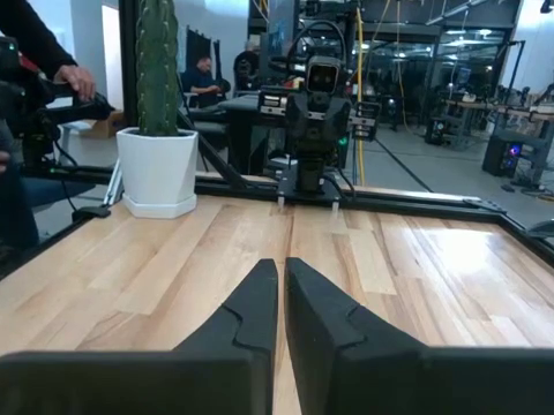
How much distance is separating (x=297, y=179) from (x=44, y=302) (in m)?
0.51

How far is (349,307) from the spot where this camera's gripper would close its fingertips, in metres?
0.04

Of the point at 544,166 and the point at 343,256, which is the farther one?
the point at 544,166

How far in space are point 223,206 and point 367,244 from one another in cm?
27.7

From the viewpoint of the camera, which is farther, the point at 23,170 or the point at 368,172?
the point at 368,172

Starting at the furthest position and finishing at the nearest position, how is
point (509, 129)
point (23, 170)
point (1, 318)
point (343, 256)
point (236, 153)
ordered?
1. point (509, 129)
2. point (236, 153)
3. point (23, 170)
4. point (343, 256)
5. point (1, 318)

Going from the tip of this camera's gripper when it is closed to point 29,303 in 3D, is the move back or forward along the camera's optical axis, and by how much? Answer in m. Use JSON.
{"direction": "forward", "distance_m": 0.265}

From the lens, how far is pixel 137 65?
0.58 m

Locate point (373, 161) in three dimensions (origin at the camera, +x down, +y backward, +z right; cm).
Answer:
(-62.7, -527.2, 131.3)

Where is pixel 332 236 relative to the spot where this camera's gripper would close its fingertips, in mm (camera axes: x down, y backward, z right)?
(29, -510, 88)

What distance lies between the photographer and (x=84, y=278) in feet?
1.42

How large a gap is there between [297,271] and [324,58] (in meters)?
0.54

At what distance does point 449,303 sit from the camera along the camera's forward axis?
0.46 m

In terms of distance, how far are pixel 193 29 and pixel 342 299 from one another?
6.34m

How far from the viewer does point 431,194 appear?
2.841 ft

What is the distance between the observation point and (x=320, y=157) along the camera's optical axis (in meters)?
0.73

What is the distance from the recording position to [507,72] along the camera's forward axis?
5.46 m

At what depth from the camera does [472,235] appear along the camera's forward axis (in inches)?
26.73

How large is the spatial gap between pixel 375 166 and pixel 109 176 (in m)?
4.56

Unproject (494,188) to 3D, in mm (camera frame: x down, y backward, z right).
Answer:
(-214, -4414, 2451)

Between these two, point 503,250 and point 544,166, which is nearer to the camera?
point 503,250

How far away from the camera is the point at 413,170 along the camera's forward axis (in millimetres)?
5021

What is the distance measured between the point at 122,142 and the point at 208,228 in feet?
0.66

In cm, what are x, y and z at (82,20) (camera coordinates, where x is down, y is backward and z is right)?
(-275.8, -523.4, -285.8)

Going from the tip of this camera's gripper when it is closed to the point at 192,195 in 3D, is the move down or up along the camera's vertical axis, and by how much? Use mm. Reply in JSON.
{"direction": "up", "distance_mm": 41}

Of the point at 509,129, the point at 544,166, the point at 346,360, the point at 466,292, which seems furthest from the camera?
the point at 509,129

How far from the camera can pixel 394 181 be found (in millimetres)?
4384
